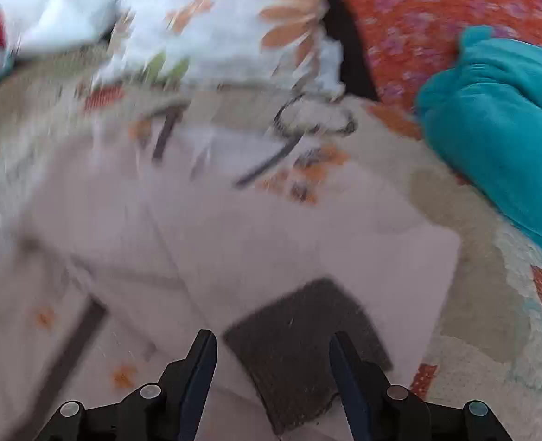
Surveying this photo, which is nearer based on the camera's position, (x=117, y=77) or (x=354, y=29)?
(x=354, y=29)

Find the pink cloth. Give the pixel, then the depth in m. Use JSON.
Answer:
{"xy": [258, 239], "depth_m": 0.201}

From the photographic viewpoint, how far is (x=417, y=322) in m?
0.164

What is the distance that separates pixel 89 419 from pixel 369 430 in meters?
0.082

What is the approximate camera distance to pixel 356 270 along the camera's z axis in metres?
0.188

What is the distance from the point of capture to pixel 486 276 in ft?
0.668

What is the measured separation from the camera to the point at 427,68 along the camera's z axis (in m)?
0.341

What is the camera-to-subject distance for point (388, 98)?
407 mm

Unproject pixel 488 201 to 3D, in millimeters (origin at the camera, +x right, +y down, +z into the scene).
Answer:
(252, -32, 262)

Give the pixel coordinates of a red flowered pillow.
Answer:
(430, 12)

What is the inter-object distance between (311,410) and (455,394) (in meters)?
0.109

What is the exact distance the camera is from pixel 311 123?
327 mm

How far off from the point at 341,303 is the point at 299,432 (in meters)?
0.084

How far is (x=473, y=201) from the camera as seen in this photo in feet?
0.854

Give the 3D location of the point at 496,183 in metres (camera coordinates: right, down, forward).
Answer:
(0.219, -0.046, 0.214)

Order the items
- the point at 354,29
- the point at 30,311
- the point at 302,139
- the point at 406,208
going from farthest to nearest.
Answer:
the point at 354,29 > the point at 302,139 > the point at 406,208 > the point at 30,311

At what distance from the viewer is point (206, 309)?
16.4 cm

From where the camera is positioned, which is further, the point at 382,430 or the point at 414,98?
the point at 414,98

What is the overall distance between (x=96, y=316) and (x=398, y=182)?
0.945 ft
